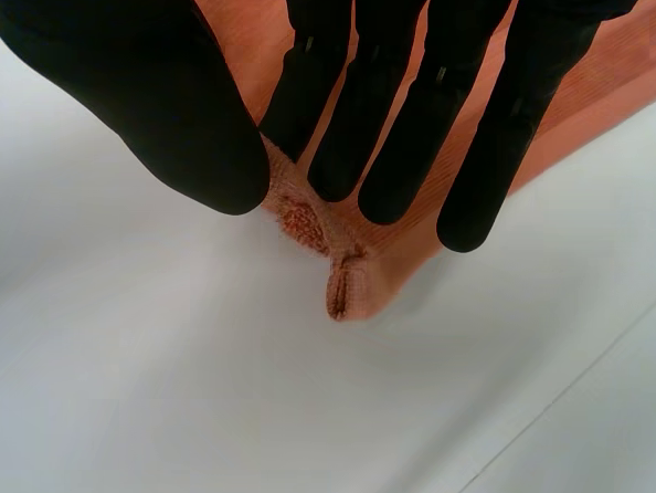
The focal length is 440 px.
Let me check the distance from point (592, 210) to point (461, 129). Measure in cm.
7.3
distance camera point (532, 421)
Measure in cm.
19.3
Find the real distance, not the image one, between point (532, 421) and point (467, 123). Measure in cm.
13.8
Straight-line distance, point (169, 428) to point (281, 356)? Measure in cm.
5.5
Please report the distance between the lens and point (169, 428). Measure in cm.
18.3
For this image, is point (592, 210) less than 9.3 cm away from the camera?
no
